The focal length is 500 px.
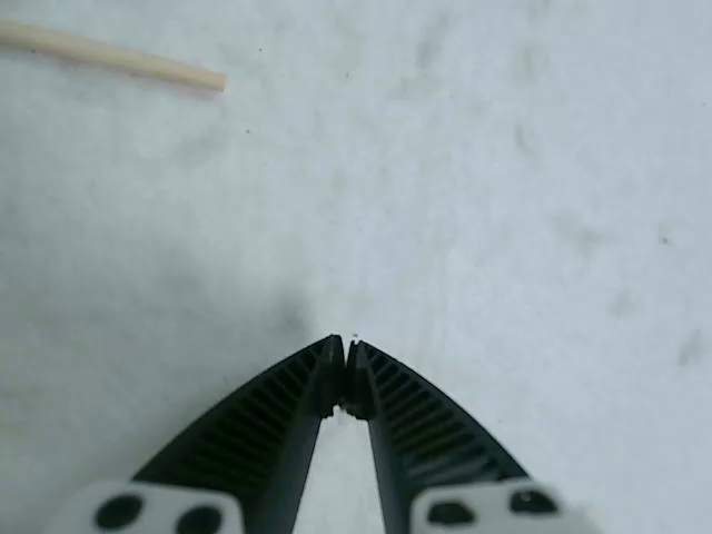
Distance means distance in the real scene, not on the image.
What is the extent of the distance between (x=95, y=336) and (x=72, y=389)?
1.4 centimetres

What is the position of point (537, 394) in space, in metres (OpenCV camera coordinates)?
(0.062, 0.044, 0.166)

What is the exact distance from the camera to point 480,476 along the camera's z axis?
0.274ft

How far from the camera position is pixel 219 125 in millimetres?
138

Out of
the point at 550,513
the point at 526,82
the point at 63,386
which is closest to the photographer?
the point at 550,513

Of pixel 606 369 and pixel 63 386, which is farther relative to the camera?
pixel 606 369

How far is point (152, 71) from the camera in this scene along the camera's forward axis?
134 mm

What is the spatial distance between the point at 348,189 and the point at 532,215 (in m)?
0.06

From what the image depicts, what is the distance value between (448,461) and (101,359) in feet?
0.29

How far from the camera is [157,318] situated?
5.19 inches

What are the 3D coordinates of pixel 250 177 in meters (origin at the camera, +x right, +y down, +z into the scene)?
(-0.027, -0.023, 0.140)

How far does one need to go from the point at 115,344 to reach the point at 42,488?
0.04 m

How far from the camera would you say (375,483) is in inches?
5.81

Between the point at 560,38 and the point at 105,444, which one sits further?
the point at 560,38

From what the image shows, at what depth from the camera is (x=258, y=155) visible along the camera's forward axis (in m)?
0.14

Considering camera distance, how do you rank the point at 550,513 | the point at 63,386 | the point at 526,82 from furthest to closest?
the point at 526,82 → the point at 63,386 → the point at 550,513

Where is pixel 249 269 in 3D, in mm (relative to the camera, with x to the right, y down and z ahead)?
(-28, 3, 139)

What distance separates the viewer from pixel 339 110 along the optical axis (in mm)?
149

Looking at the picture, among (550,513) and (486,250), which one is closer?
(550,513)

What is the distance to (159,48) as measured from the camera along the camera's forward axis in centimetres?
13.4

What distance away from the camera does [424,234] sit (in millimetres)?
155

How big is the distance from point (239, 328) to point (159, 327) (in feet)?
0.07
